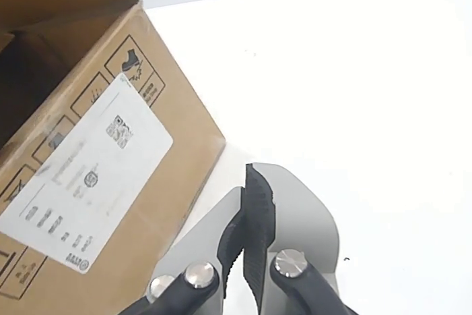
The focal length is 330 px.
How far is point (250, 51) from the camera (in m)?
0.44
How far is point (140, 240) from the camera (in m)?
0.27
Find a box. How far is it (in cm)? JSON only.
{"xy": [26, 272], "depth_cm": 18.9}
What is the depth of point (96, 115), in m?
0.21
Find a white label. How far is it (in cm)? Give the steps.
Position in the image: (68, 210)
Edge pixels: (37, 250), (151, 110)
Size in pixels = sqrt((151 - 37)^2 + (250 - 110)^2) = 181 px
Real size: about 12.3 cm
Depth = focal length * real size / size in pixels = 330 * 12.3 / 181 = 22.4 cm
